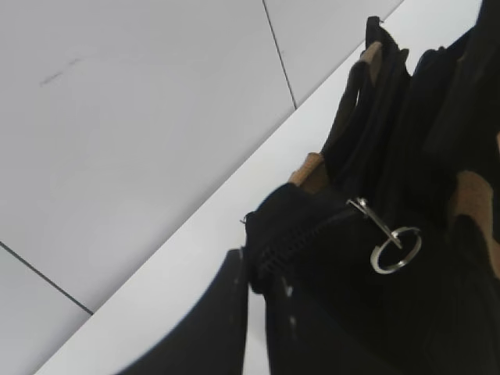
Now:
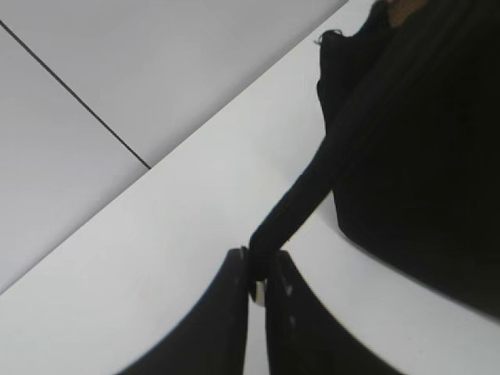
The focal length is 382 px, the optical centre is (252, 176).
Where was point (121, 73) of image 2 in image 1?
[62, 225]
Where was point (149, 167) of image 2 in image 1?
[91, 312]
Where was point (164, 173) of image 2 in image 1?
[107, 318]
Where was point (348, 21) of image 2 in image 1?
[270, 155]
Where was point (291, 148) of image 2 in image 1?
hidden
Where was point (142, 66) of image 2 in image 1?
[83, 215]
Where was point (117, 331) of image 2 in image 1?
out of view
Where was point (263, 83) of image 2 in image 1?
[201, 215]
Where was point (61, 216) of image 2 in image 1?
out of view
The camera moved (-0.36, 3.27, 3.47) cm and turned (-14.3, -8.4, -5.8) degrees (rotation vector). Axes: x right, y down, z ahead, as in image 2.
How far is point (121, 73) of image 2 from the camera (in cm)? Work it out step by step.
Match in image 1: (62, 225)
Lens distortion: small
Without the rotation = (62, 225) rotated by (14.3, 8.4, 5.8) degrees = (128, 113)
Parallax in y = 113 - 73 = 40 px
Pixels from centre = 113 - 176 = -63 px
Depth = (focal length * move down - pixels from centre * move ahead) / parallax = (382 * 3.27 - (-63) * 3.47) / 40 = (1249.14 - (-218.61)) / 40 = 1467.75 / 40 = 36.7 cm
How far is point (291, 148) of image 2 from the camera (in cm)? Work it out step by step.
Match in image 1: hidden, so can't triangulate
Depth ~ 37.0 cm
